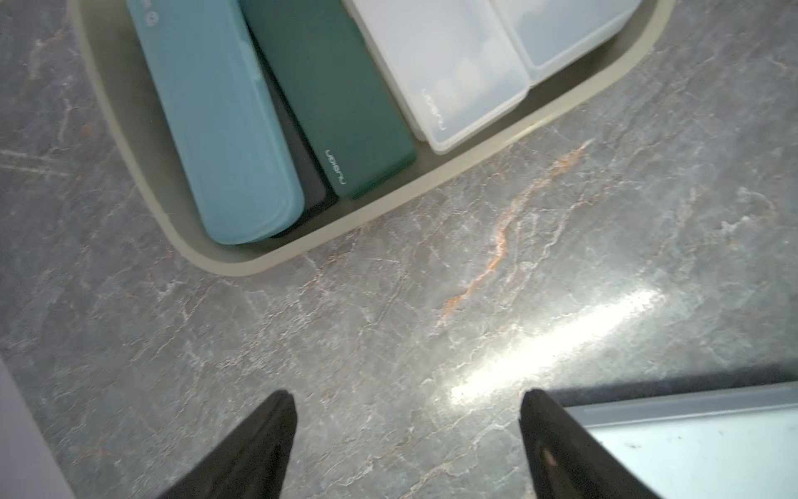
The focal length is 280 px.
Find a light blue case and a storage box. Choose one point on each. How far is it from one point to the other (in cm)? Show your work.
Light blue case: pixel (206, 73), depth ≈ 19.8 cm
Storage box: pixel (104, 25), depth ≈ 20.1 cm
Difference across the image ≈ 8.4 cm
Depth difference = 20.1 - 19.8 = 0.3 cm
Total distance = √(difference across the image² + depth difference²) = √(8.4² + 0.3²) = 8.4 cm
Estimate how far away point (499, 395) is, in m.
0.236
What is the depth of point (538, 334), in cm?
23.0
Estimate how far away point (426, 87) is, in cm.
18.4
